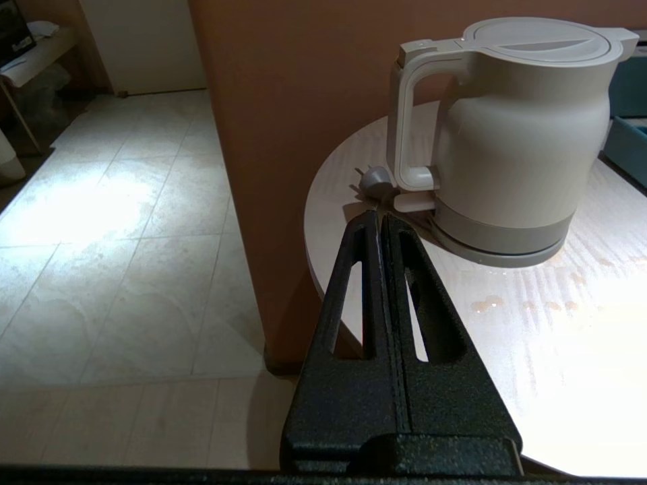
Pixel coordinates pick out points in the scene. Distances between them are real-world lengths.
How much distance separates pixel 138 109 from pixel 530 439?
195.9 centimetres

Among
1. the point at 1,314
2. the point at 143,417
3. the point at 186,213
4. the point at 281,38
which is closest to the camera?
the point at 281,38

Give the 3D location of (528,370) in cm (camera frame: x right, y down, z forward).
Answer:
(14.8, 9.3, 31.0)

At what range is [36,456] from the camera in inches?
33.62

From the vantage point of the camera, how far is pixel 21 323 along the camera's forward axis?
1.066 meters

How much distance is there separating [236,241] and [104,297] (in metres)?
0.362

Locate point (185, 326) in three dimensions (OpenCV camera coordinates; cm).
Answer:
(-32.2, 19.7, 103.8)

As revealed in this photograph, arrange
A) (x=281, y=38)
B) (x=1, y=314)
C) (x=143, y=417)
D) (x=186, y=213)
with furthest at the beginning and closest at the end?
1. (x=186, y=213)
2. (x=1, y=314)
3. (x=143, y=417)
4. (x=281, y=38)

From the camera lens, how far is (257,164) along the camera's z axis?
72.8 centimetres

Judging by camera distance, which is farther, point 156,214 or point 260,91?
point 156,214

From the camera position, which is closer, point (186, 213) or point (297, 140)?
point (297, 140)

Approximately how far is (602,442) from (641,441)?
0.083 ft

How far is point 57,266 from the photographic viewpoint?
47.23 inches

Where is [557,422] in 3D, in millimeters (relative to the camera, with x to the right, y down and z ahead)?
(154, 118, 280)

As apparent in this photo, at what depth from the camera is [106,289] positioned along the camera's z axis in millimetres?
1133

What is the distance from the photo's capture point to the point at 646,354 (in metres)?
0.313

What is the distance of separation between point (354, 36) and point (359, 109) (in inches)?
4.25

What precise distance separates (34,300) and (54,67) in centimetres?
115.5

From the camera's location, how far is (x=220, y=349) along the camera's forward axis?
99.0cm

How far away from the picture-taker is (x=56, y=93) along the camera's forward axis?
1990 millimetres

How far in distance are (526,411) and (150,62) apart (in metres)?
2.252

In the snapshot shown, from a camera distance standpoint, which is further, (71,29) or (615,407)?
(71,29)

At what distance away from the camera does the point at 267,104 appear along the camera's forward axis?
0.667 m
